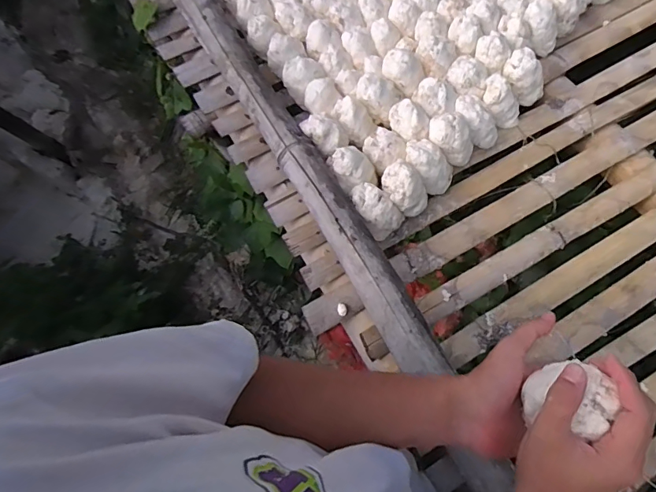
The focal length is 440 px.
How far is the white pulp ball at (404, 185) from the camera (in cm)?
69.8
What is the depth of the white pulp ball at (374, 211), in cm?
68.7
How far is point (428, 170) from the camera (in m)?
0.696
